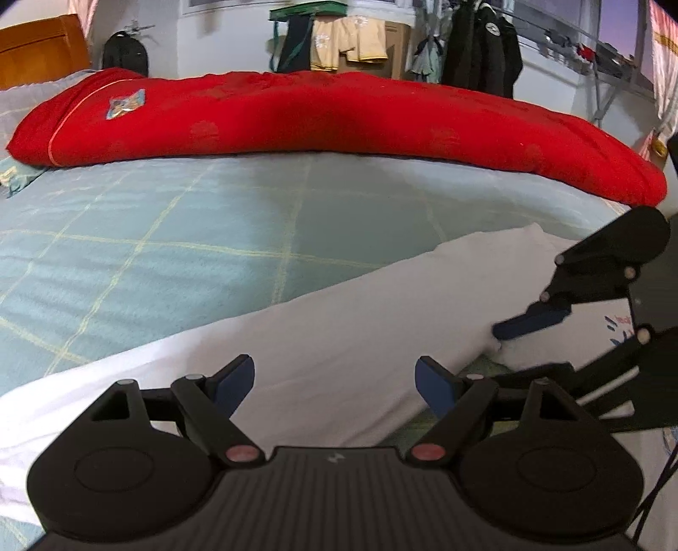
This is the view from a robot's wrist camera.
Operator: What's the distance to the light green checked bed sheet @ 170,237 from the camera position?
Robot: Around 0.304 m.
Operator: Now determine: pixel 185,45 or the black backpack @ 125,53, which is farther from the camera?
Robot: Pixel 185,45.
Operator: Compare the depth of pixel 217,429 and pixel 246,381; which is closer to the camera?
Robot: Pixel 217,429.
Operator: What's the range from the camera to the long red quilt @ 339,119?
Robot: Around 0.475 m.
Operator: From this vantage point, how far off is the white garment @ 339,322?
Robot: Around 0.228 m.
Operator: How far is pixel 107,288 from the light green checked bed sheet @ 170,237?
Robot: Around 0.090 m.
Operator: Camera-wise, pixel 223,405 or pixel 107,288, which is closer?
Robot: Pixel 223,405.
